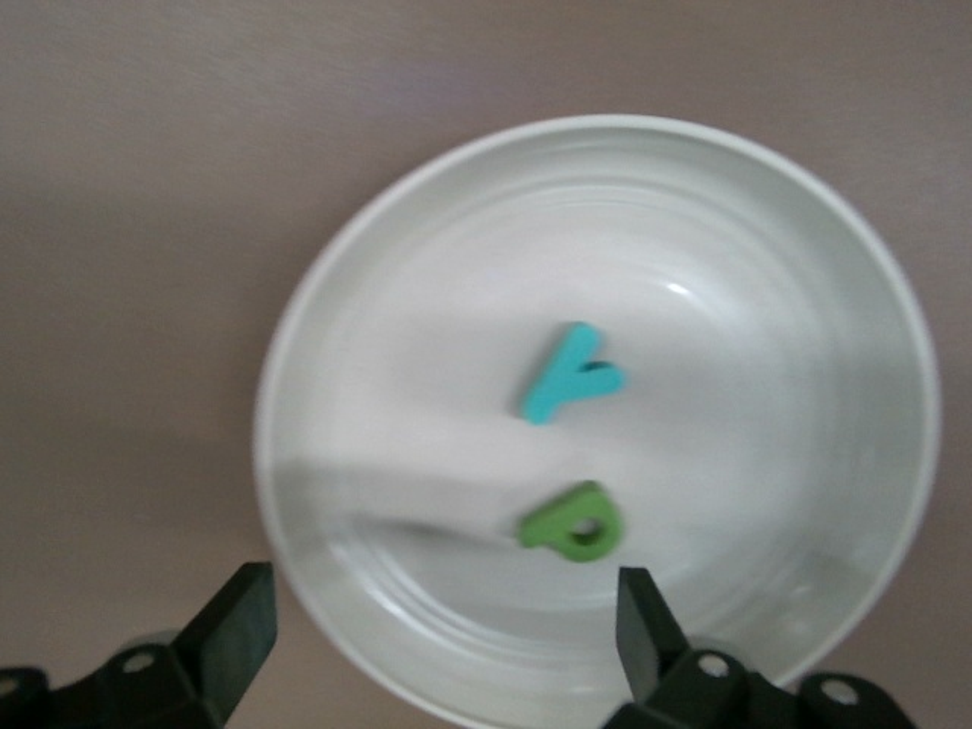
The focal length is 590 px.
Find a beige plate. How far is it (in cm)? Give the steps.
Position in the image: (304, 380)
Opposite edges: (258, 496), (929, 342)
Apparent span = sqrt((929 - 258)^2 + (496 - 342)^2) = 688 px
Real span ≈ 19.5 cm
Depth = focal length * real span / apparent span = 590 * 19.5 / 688 = 16.7 cm
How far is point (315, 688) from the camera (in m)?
0.223
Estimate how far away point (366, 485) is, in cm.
19.2
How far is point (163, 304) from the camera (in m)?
0.186
